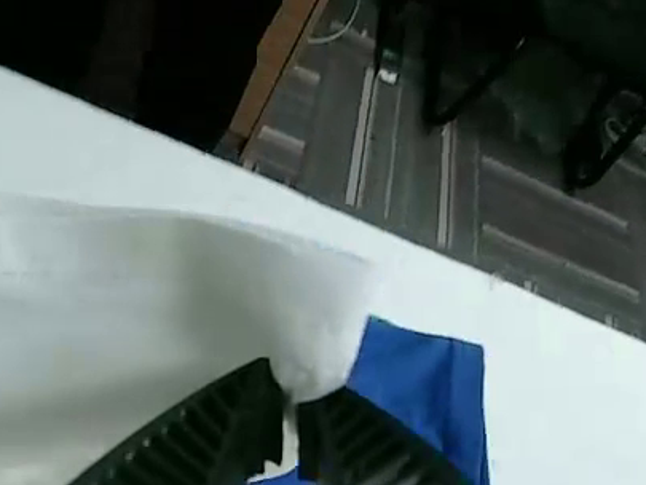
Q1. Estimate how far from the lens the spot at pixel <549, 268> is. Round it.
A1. In this image, the depth of the spot at pixel <549, 268> is roughly 1.8 metres.

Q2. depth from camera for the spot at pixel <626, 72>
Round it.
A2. The distance from the camera to the spot at pixel <626, 72> is 1.7 metres.

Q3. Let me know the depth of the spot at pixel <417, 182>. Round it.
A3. From the viewpoint of this photo, the spot at pixel <417, 182> is 1.8 metres away.

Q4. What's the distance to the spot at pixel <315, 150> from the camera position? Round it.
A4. The distance between the lens and the spot at pixel <315, 150> is 1.7 metres.

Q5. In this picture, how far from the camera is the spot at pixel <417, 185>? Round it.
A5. The camera depth at the spot at pixel <417, 185> is 1.8 metres.

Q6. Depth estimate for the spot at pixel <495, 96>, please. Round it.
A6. Relative to the camera, the spot at pixel <495, 96> sits at a depth of 2.1 metres.

